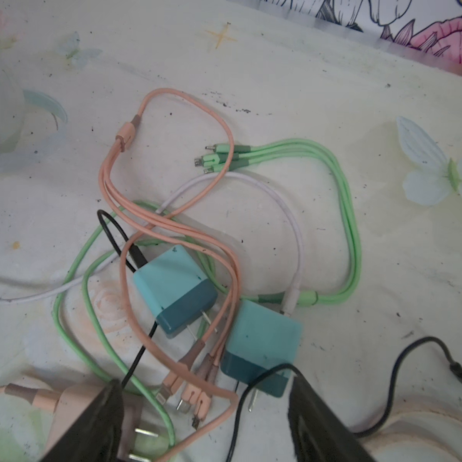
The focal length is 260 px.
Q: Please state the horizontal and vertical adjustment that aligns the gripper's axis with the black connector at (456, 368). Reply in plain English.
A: It's 0.17 metres to the right and 0.06 metres down in the gripper's frame.
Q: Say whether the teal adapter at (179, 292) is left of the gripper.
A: yes
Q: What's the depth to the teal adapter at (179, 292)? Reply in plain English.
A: Depth: 0.16 metres.
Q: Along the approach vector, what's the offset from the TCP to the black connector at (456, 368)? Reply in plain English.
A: The black connector at (456, 368) is 0.06 metres ahead.
